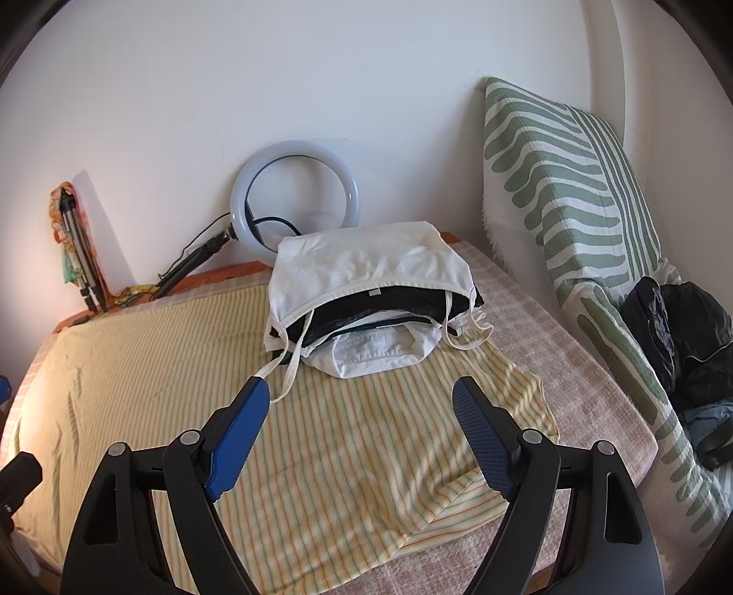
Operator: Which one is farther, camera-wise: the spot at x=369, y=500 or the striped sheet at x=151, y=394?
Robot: the striped sheet at x=151, y=394
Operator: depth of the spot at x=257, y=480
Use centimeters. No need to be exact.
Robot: 21 centimeters
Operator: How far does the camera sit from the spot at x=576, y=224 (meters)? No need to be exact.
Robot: 0.41 meters
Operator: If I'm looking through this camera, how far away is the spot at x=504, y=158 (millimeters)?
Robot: 486 millimeters
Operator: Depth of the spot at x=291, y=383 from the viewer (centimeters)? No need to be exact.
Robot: 30 centimeters
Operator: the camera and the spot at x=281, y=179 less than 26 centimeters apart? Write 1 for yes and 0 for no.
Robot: 0
